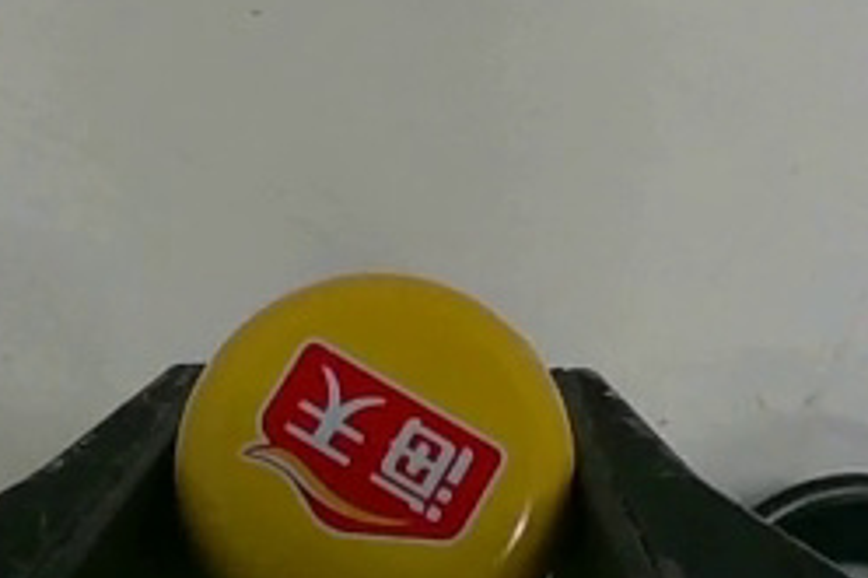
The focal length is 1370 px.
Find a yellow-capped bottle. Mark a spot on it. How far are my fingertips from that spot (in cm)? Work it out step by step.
Where the fingertips would meet: at (382, 403), depth ≈ 14.9 cm
Yellow-capped bottle: at (376, 457), depth ≈ 11.0 cm
Ahead = object depth - fingertip depth = 11.0 - 14.9 = -3.9 cm
Right of the fingertips ≈ 0.1 cm
Down from the fingertips ≈ 0.0 cm
Distance = √(ahead² + right² + down²) = √((-3.9)² + 0.1² + 0.0²) = 3.9 cm
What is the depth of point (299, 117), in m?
0.326
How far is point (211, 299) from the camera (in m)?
0.313
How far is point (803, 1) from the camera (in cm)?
33.5
